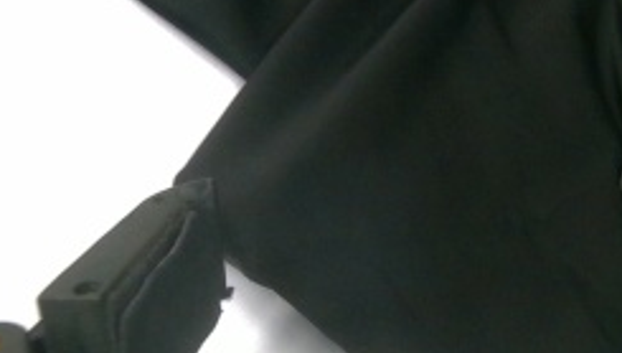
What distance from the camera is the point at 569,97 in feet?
0.563

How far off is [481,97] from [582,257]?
57mm

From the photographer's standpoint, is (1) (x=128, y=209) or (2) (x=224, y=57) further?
(2) (x=224, y=57)

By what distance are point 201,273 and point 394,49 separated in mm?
105

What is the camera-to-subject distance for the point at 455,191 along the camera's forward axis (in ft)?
0.500

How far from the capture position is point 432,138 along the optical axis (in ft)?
0.524

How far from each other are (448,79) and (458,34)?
0.020 meters

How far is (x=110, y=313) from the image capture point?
0.218 ft

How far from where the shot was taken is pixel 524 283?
0.140 m

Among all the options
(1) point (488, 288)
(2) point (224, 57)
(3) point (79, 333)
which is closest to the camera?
(3) point (79, 333)

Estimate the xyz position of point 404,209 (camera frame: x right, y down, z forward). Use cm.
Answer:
(2.5, 0.9, 14.4)

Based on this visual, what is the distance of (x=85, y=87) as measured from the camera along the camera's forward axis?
180mm

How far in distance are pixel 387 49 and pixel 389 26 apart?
18 millimetres

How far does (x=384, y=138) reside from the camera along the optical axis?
0.155 metres

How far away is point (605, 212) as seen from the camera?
155 mm

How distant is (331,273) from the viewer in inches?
5.16

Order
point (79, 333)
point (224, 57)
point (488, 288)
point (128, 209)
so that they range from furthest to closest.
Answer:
point (224, 57) > point (128, 209) > point (488, 288) > point (79, 333)

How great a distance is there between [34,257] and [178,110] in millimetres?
58

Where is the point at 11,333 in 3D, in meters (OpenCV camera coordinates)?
(-0.034, 0.018, 0.067)

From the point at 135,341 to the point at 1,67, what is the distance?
14.4 cm

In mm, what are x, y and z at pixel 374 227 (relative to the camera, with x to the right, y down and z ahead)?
(16, 13, 139)

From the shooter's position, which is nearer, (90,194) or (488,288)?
(488,288)

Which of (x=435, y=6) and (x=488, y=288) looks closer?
(x=488, y=288)
